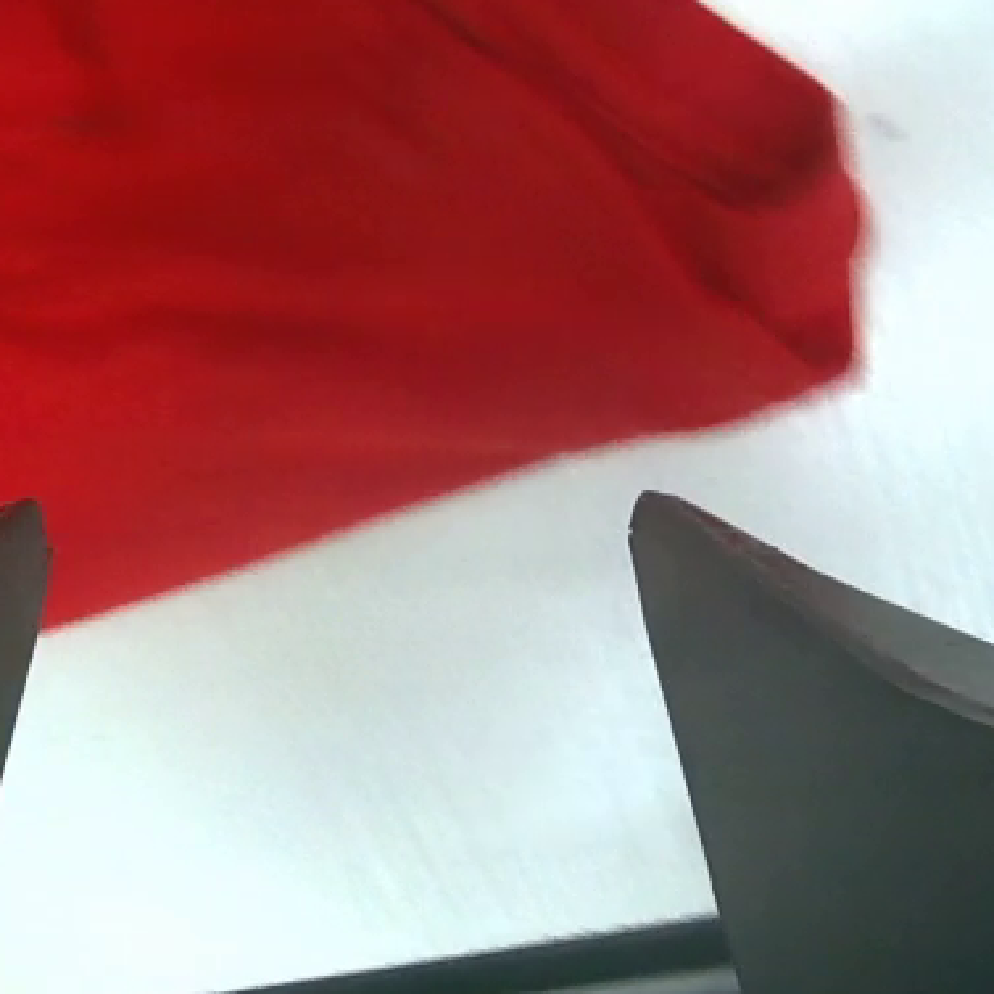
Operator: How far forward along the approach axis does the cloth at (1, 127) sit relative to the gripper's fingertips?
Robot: about 93 millimeters
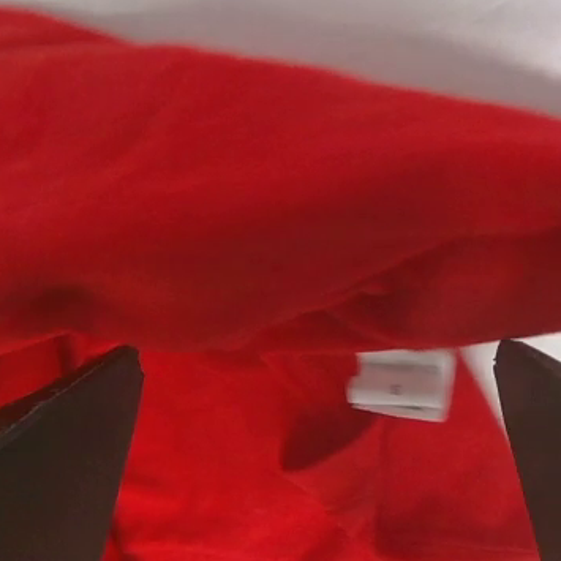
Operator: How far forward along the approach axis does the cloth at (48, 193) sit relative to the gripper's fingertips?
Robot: about 33 millimeters
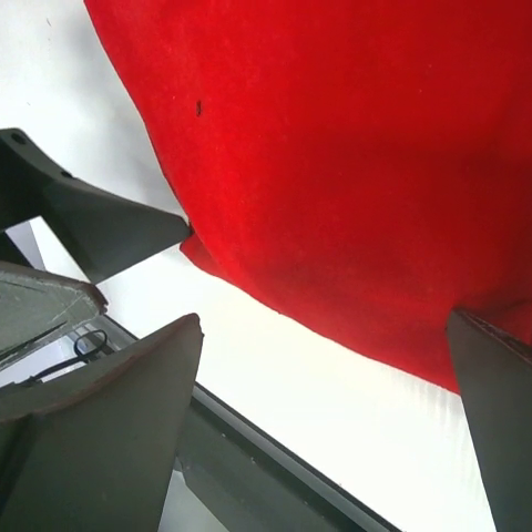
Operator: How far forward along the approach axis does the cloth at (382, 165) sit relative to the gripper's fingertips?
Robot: about 49 millimeters
